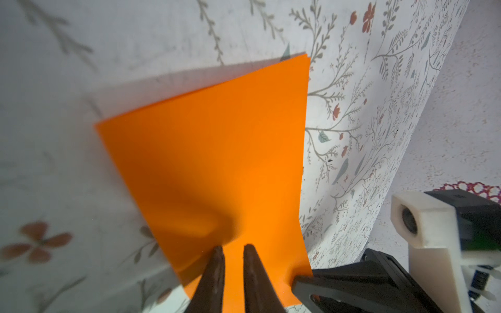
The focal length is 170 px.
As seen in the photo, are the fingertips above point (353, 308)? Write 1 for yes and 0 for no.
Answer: 1
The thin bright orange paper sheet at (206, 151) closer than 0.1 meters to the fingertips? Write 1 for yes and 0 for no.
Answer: 1
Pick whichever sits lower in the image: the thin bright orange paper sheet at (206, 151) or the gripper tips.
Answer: the gripper tips
